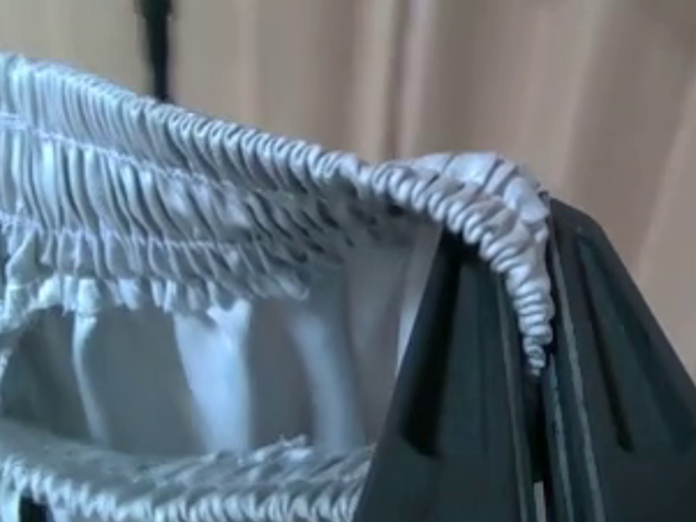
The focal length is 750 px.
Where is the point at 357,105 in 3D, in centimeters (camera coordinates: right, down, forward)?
(1.2, -16.9, 82.0)

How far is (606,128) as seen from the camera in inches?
25.67

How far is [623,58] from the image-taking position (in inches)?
24.05

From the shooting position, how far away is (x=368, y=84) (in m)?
0.81

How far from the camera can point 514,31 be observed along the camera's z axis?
68.4 cm

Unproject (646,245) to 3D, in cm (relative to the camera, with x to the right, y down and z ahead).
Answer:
(29.7, -1.5, 71.7)

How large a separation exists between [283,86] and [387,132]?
121 millimetres

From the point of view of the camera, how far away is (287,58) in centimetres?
80.1

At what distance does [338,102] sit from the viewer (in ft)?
2.68

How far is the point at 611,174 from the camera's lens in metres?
0.67

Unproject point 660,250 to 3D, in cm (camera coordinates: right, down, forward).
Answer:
(30.9, -1.0, 71.0)

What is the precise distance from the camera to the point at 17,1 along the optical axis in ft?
3.42

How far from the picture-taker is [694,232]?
678 mm
